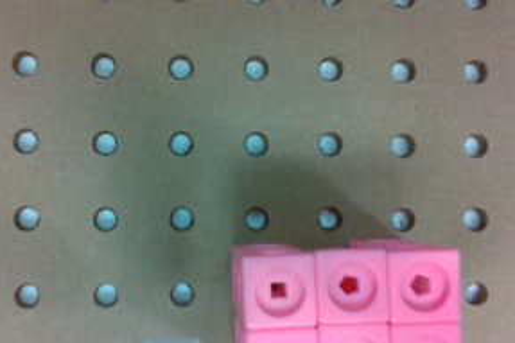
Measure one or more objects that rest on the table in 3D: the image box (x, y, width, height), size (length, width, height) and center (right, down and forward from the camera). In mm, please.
1. pink plastic cube block: [233, 244, 83, 85], [20, 20, 40], [3, 32, 165] mm

